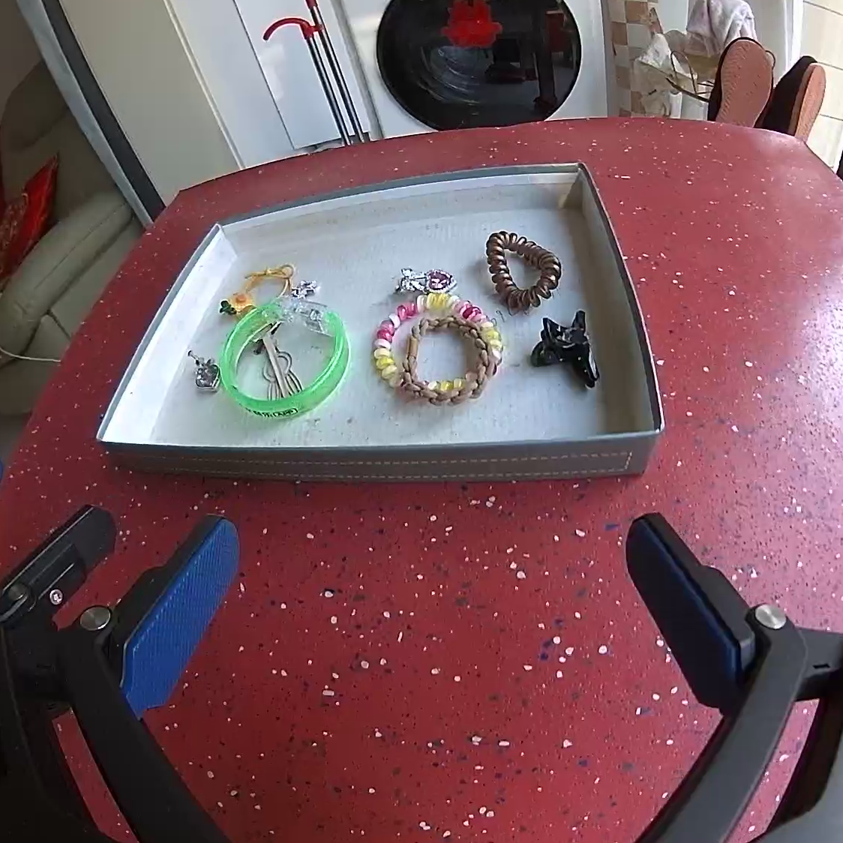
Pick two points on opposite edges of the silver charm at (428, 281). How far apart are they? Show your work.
Actual span: about 3.3 cm
Edges: (398, 281), (455, 281)
Span in pixels = 455 - 398 = 57 px
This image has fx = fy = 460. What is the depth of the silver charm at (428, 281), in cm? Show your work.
Distance = focal length * actual span / span in pixels = 460 * 3.3 / 57 = 26.6 cm
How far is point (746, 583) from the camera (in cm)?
14.2
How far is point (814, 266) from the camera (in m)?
0.225
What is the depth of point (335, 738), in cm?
14.1
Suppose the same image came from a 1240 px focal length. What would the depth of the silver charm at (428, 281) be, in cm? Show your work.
Distance = focal length * actual span / span in pixels = 1240 * 3.3 / 57 = 71.8 cm
